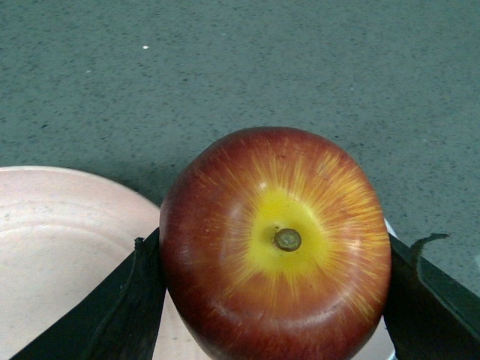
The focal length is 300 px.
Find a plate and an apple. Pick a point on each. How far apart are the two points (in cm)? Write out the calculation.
Plate: at (70, 223), depth ≈ 18.3 cm
Apple: at (275, 243), depth ≈ 7.6 cm
Gap in the image plane ≈ 11.3 cm
Depth gap = 18.3 - 7.6 = 10.7 cm
Total distance = √(gap in the image plane² + depth gap²) = √(11.3² + 10.7²) = 15.6 cm
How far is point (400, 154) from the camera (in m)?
0.28
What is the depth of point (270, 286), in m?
0.07
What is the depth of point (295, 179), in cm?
7.9
